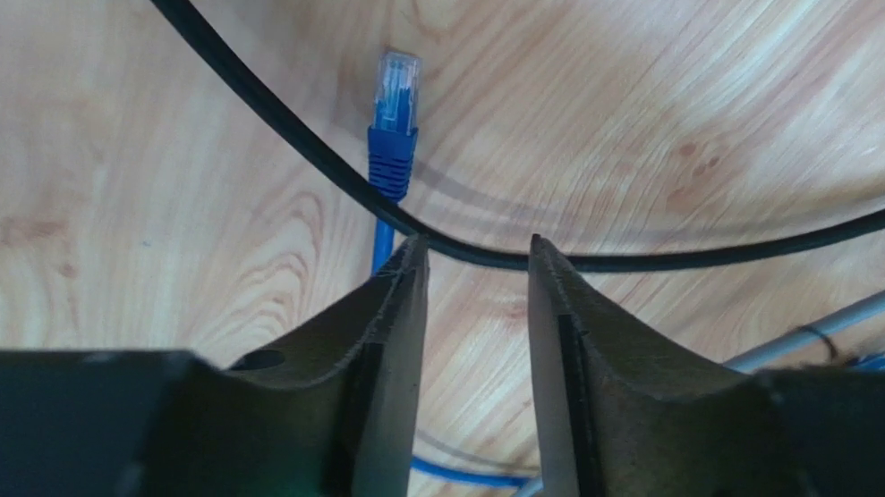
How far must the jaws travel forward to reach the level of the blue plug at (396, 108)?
0.042 m.

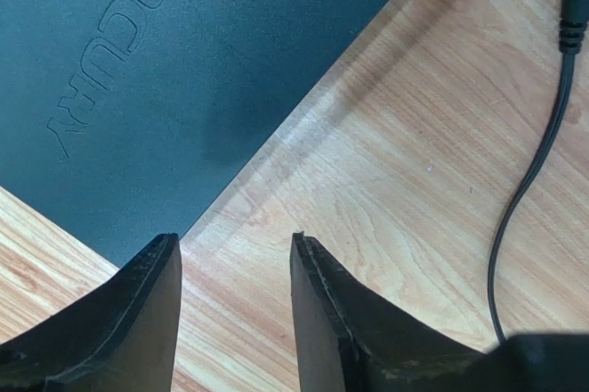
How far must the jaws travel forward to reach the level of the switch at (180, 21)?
0.042 m.

